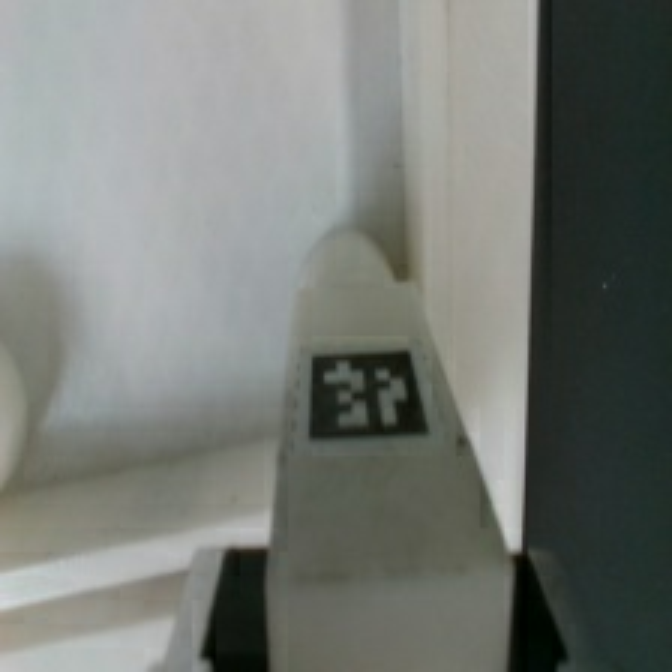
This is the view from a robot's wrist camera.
distance camera the point at (130, 58) Answer: 13 centimeters
I'd like to know the distance between the point at (550, 535) and the point at (85, 58). Answer: 18 centimeters
Is the point at (91, 424) more in the foreground than the point at (550, 535)? Answer: yep
